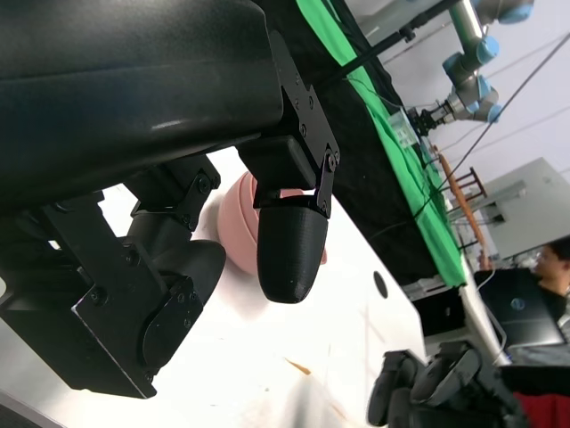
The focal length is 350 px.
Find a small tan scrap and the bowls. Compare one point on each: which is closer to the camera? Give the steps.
Small tan scrap: at (298, 367), depth ≈ 37.6 cm
Bowls: at (233, 219), depth ≈ 32.4 cm
Comparison: 32.4 < 37.6
Answer: bowls
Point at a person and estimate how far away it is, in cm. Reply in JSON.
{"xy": [552, 267], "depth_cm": 144.1}
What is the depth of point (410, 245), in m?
1.111
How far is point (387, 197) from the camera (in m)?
1.034
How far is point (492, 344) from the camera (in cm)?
125.2
